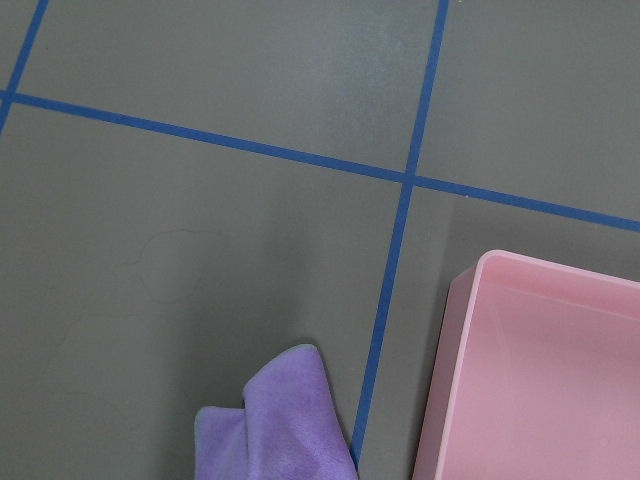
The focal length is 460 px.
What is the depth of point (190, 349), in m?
0.41
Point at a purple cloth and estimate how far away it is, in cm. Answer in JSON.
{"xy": [285, 435], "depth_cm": 34.2}
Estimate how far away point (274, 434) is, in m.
0.33
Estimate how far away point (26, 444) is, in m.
0.40
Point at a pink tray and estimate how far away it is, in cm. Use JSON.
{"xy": [534, 395], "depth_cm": 40.1}
